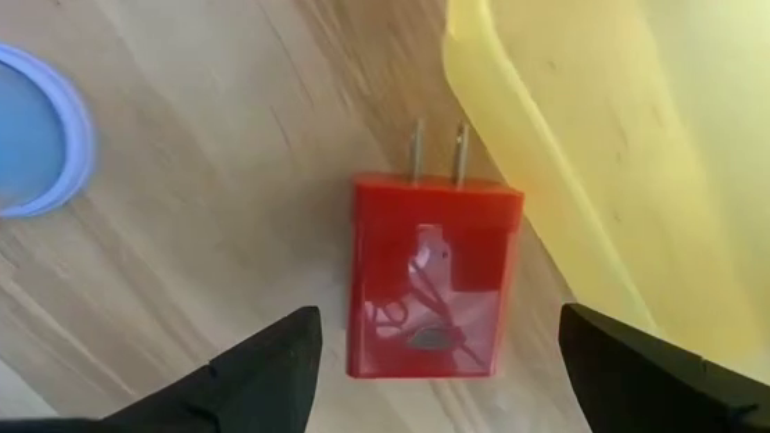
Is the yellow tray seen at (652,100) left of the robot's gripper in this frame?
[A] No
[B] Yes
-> [A]
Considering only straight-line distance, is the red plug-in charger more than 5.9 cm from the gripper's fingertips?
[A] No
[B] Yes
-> [A]
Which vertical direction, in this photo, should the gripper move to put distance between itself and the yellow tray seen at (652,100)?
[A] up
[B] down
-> [B]
